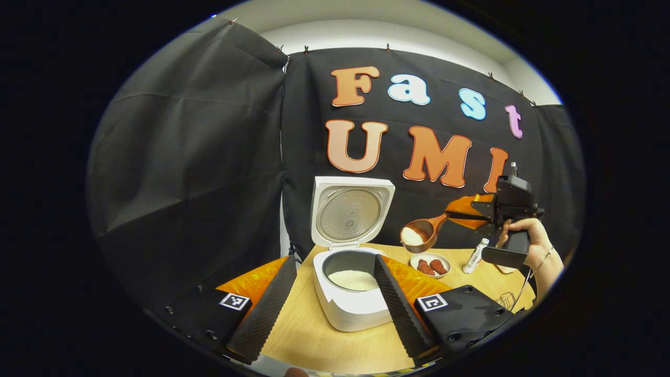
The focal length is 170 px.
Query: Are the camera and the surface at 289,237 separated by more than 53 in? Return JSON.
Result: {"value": false}
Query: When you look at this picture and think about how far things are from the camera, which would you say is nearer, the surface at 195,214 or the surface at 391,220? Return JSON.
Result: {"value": "surface at 195,214"}
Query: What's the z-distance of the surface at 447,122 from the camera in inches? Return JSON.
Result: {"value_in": 25.1}
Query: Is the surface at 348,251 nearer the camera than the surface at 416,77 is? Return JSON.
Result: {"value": true}
